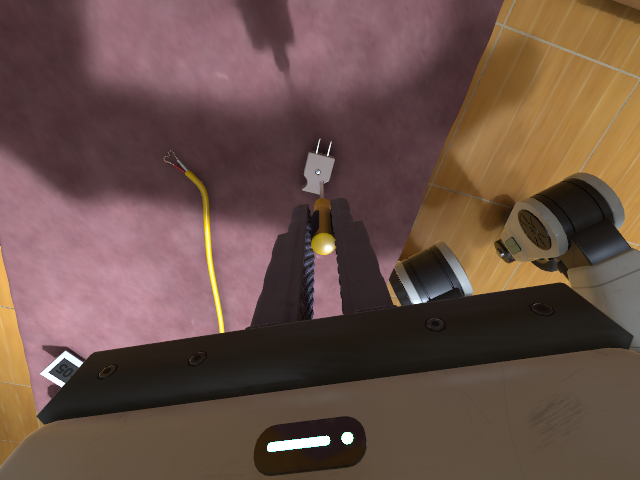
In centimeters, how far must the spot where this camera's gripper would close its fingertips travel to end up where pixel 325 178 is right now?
14.0

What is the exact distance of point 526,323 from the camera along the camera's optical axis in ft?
0.215

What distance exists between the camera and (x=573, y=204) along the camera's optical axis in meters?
0.496

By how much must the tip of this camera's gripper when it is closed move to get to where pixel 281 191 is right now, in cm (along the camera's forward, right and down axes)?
(15.1, -4.8, -4.3)

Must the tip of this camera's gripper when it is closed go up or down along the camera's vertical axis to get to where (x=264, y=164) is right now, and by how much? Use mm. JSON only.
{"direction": "up", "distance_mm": 71}

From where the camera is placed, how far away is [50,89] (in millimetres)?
308

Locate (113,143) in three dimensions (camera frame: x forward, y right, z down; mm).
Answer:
(332, -229, -107)

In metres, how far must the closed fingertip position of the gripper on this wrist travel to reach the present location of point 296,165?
0.157

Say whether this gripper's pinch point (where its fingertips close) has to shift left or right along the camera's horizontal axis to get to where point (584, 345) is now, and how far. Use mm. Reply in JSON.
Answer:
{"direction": "right", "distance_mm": 50}

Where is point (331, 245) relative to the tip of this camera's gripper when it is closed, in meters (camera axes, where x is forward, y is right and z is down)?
(-0.035, 0.005, 0.019)

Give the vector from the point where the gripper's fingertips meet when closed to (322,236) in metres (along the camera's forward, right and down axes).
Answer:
(-0.038, 0.000, 0.014)

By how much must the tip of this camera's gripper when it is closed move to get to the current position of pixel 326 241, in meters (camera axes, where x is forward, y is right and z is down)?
(-0.037, 0.002, 0.016)

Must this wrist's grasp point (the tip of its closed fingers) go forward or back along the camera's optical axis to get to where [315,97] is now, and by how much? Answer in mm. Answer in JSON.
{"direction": "forward", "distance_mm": 108}

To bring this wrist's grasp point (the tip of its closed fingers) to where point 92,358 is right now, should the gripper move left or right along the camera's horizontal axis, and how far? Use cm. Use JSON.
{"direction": "left", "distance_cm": 6.4}

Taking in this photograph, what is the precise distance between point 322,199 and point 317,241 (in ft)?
0.208

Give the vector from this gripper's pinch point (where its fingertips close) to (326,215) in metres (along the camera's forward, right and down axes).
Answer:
(-0.014, 0.002, 0.000)

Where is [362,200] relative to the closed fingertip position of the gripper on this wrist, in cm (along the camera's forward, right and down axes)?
(15.7, 5.0, -3.3)

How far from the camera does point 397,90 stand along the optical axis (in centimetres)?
31.4
